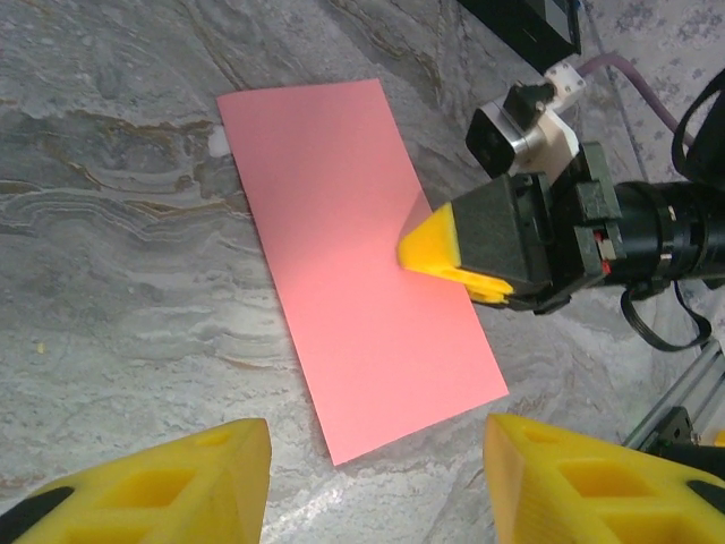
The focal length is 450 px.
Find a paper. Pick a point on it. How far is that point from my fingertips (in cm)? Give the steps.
Where the fingertips would meet: pixel (374, 440), depth ≈ 9.3 cm
Paper: pixel (397, 357), depth ≈ 25.4 cm
Ahead = object depth - fingertip depth = 25.4 - 9.3 = 16.1 cm
Right of the fingertips ≈ 1.5 cm
Down from the fingertips ≈ 1.3 cm
Total distance = √(ahead² + right² + down²) = √(16.1² + 1.5² + 1.3²) = 16.2 cm
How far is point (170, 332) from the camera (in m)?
0.192
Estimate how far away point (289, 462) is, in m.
0.211
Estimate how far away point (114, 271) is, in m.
0.184
